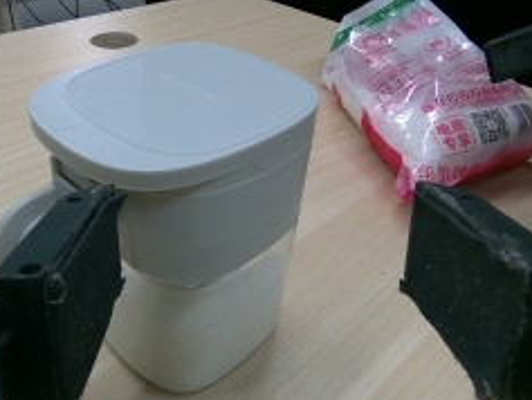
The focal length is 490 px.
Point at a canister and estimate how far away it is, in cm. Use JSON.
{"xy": [185, 189], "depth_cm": 13.4}
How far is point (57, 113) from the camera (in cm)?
14.4
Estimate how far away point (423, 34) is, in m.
0.381
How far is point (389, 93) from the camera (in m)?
0.339
